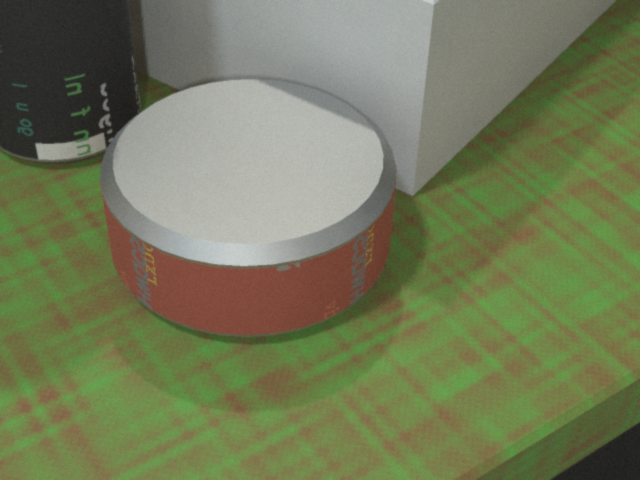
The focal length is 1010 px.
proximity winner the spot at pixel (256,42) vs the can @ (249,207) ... The can @ (249,207)
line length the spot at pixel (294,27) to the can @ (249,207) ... 0.08 m
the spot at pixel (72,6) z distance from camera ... 0.30 m
